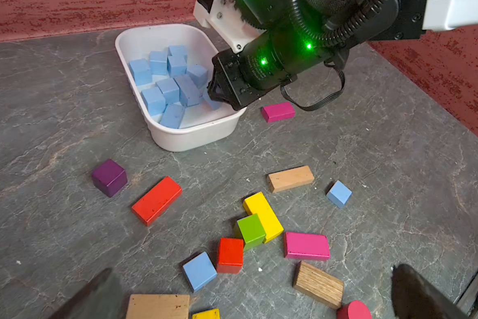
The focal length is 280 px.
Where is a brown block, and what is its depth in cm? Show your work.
Location: (317, 284)
Endpoints: (297, 274), (342, 297)
Span in the image = sqrt((342 - 297)^2 + (297 - 274)^2) = 51 px
Physical span: about 6.1 cm
Depth = focal length * physical span / span in the image = 280 * 6.1 / 51 = 33.5 cm
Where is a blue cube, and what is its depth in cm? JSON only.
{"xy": [140, 68], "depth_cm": 48.4}
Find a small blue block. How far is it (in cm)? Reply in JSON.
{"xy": [200, 271], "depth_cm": 32.1}
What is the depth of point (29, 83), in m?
0.447
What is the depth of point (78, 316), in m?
0.074
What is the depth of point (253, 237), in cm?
34.4
